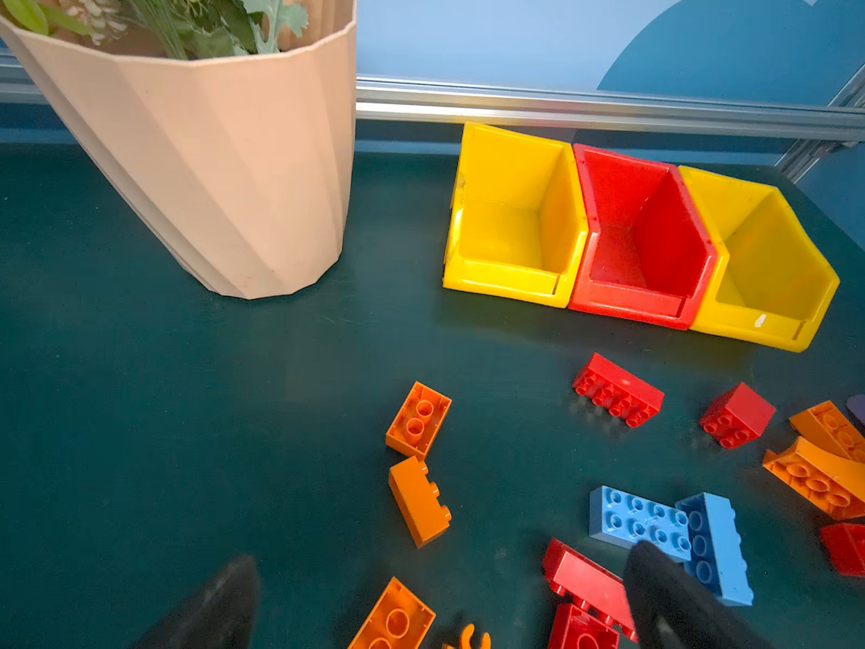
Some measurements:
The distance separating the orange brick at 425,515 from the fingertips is 0.141 m.
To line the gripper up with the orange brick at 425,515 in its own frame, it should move 0.002 m to the left and 0.097 m down.
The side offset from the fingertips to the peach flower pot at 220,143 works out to 0.115 m to the left.
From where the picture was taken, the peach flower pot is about 0.201 m away.
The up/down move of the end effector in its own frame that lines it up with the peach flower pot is 0.097 m up.
